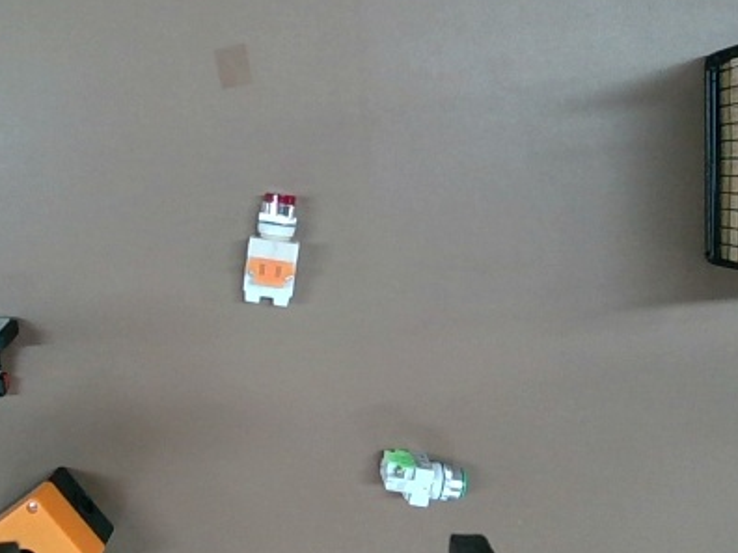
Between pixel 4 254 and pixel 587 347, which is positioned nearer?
pixel 4 254

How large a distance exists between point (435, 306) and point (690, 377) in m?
0.21

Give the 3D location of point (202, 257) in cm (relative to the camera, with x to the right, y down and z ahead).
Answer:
(-12.9, -1.4, 54.8)

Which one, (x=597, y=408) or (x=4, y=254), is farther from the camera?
(x=597, y=408)

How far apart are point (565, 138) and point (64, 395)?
43.7 centimetres

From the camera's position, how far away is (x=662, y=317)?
23.24 inches

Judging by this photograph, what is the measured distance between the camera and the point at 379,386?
576mm

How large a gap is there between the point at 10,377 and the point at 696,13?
0.59 metres

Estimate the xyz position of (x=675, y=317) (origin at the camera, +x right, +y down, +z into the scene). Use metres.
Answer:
(0.237, 0.032, 0.591)

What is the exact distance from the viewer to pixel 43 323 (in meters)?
0.54

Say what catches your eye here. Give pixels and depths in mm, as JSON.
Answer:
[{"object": "red button", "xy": [278, 203], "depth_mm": 531}]

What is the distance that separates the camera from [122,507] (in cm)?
57.0

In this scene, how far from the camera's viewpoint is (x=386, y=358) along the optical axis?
1.882ft

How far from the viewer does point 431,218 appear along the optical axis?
561 mm

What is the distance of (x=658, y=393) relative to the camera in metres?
0.60

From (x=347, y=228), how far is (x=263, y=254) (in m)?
0.07

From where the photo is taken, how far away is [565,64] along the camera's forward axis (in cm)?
55.5
